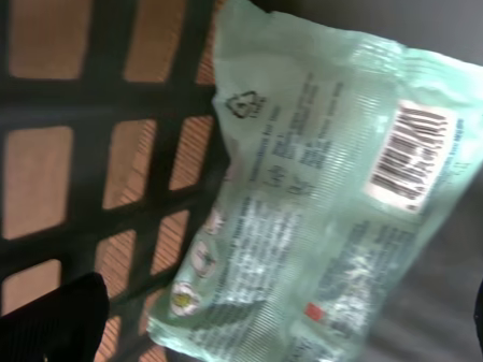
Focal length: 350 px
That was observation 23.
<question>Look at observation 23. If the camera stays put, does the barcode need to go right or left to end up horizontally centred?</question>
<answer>left</answer>
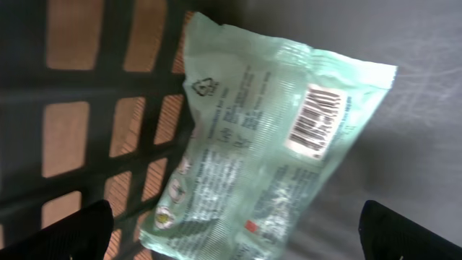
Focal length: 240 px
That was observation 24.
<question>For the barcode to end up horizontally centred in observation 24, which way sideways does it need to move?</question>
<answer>left</answer>
